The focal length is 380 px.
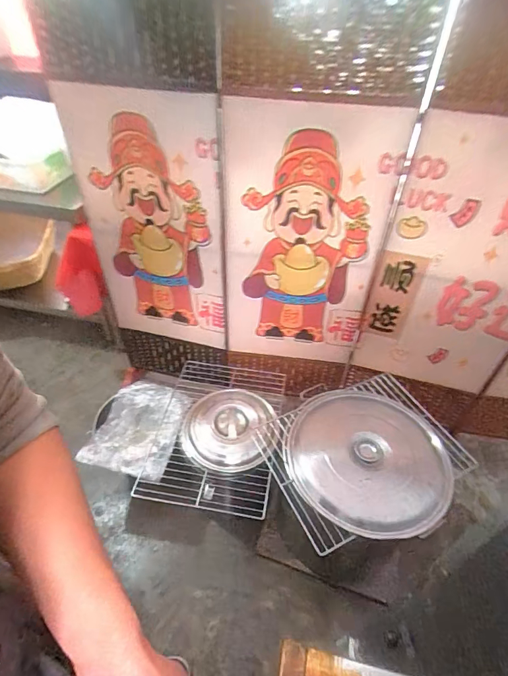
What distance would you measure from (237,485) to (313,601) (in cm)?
49.5

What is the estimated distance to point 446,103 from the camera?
92.1 centimetres

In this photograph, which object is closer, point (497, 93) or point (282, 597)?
point (497, 93)

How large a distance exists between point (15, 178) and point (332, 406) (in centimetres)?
155.2

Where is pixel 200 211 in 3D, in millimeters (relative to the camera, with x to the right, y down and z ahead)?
(-168, -400, 1216)

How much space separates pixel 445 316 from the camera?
4.246 ft

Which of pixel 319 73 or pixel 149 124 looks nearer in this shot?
pixel 319 73

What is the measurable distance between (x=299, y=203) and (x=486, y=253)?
0.56m

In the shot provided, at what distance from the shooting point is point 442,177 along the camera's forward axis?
101.9cm

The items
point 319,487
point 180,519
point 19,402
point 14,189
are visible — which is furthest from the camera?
point 14,189

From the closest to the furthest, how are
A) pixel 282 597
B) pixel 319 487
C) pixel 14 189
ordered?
pixel 319 487
pixel 282 597
pixel 14 189

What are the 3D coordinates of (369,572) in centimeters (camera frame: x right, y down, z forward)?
(38.6, 78.5, 128.3)

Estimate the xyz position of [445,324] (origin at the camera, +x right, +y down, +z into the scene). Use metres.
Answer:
(0.658, -0.046, 1.320)

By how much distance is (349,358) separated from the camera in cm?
154.7

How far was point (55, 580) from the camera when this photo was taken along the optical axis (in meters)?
0.35

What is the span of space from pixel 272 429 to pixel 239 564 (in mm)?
514

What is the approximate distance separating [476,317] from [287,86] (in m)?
0.92

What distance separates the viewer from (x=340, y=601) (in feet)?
4.13

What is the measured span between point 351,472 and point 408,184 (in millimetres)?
825

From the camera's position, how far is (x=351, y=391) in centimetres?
131.2

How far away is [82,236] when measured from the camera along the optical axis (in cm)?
150.5

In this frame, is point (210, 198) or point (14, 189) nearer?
point (210, 198)

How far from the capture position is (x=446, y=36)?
0.84m
